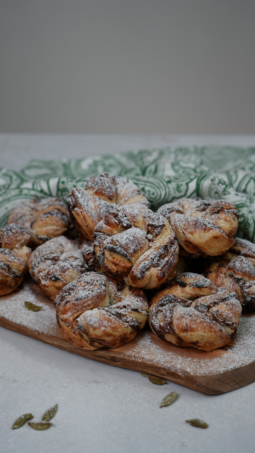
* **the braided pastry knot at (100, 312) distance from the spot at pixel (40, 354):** 8.8 centimetres
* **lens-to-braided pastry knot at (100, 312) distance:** 45.8 centimetres
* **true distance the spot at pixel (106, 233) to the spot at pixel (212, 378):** 16.5 centimetres
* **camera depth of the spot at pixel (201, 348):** 46.2 centimetres
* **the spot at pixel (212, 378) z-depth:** 44.0 centimetres
